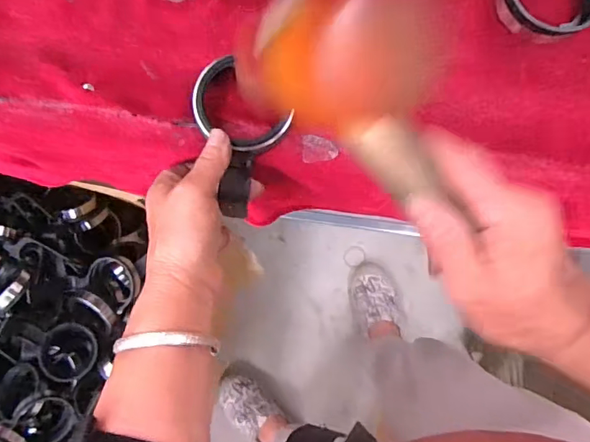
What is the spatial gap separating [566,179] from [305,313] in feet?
2.396

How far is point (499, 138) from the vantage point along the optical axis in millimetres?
368

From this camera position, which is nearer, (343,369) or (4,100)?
(4,100)

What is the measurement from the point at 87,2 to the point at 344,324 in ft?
2.713

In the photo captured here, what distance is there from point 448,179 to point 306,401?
0.874 metres

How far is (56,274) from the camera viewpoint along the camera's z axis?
25.92 inches

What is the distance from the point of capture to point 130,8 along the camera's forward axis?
0.355 metres

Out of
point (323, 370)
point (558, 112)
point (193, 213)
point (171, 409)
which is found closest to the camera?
point (171, 409)

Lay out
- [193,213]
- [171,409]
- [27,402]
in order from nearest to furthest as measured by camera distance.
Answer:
[171,409]
[193,213]
[27,402]

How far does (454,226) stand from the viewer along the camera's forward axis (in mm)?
247

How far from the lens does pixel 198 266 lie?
0.293m

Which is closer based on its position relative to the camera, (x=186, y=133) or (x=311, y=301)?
(x=186, y=133)

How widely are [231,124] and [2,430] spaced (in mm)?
532

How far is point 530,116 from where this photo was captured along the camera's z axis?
0.377 meters

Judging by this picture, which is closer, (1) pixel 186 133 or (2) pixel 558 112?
(1) pixel 186 133

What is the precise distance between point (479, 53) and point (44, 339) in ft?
1.960

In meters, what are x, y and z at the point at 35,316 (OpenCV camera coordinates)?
(-0.351, 0.128, 0.644)

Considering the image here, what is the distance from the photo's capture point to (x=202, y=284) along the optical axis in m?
0.298

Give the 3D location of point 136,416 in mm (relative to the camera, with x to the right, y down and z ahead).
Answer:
(-81, 98, 251)

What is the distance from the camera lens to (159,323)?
27.5 cm

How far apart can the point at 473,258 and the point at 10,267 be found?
598 millimetres

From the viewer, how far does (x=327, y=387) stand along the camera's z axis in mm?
1043

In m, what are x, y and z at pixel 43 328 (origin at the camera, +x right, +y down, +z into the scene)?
(-0.338, 0.143, 0.644)
